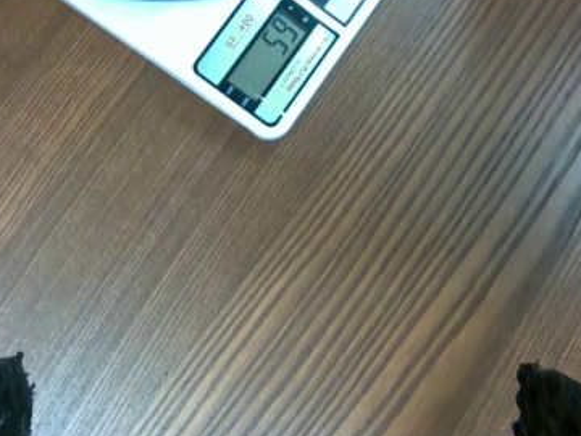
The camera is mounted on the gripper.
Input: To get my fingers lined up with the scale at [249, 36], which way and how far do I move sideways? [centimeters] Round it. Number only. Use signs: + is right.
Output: -2
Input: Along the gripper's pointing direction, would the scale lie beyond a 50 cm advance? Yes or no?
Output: No
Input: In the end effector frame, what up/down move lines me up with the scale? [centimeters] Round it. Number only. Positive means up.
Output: +3
